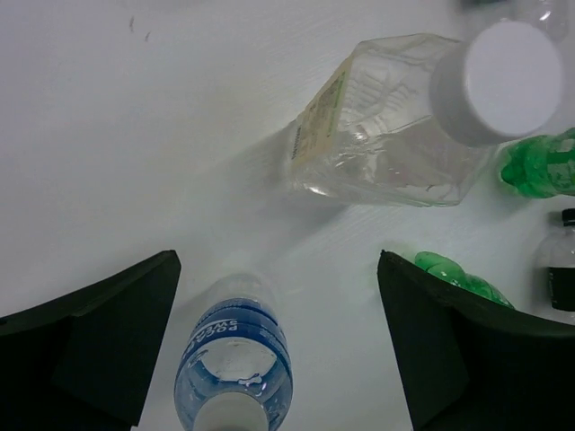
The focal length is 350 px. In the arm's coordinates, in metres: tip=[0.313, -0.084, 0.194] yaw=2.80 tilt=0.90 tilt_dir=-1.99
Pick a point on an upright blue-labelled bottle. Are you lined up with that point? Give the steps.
Upright blue-labelled bottle: pixel (235, 360)
Where the gripper would land, going straight down: (263, 241)
Gap right in the picture ≈ -0.017 m
Gap up in the picture ≈ -0.050 m
Picture right, in the arm's axes = (cos(yaw), sin(yaw)) = (cos(2.80), sin(2.80)) = (-0.942, 0.335)
Picture up, in the arm's axes = (-sin(yaw), cos(yaw)) = (-0.335, -0.942)
Move = gap right * picture right + gap up * picture up = -0.017 * (-0.942, 0.335) + (-0.050) * (-0.335, -0.942) = (0.033, 0.041) m
Goal = tip + move = (0.313, -0.084) + (0.033, 0.041) = (0.346, -0.043) m
Length of the move = sqrt(0.033^2 + 0.041^2) = 0.053 m
Lined up (within 0.02 m)? 0.053 >= 0.02, so no
